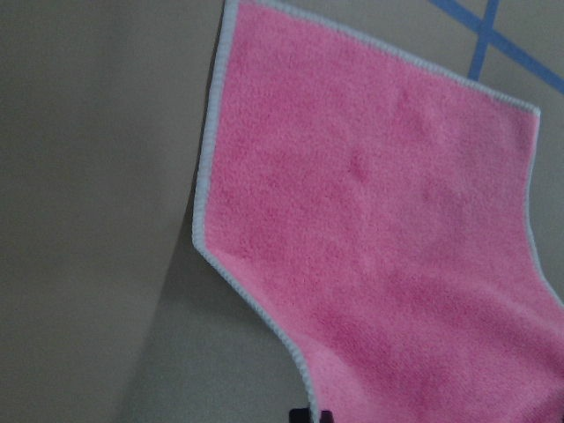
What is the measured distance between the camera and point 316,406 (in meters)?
0.156

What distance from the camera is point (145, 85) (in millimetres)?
190

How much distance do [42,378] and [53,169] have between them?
0.311ft

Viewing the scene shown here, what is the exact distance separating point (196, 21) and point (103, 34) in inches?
1.70

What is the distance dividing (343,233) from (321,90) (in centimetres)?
8.2

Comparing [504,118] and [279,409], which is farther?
[504,118]

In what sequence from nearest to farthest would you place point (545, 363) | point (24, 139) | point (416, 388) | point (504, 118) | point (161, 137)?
point (24, 139)
point (161, 137)
point (416, 388)
point (545, 363)
point (504, 118)

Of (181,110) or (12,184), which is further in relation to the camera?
(181,110)

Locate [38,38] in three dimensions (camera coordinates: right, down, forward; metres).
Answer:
(-0.102, -0.073, 0.170)

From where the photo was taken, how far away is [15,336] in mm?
179

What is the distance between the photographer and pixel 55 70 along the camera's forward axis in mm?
174

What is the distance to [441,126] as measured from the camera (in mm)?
264

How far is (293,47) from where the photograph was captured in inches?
8.49

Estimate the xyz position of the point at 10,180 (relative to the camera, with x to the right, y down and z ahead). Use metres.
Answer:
(-0.114, -0.014, 0.172)

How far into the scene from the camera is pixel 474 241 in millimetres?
288

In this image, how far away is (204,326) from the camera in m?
0.211

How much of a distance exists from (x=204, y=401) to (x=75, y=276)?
3.66 inches
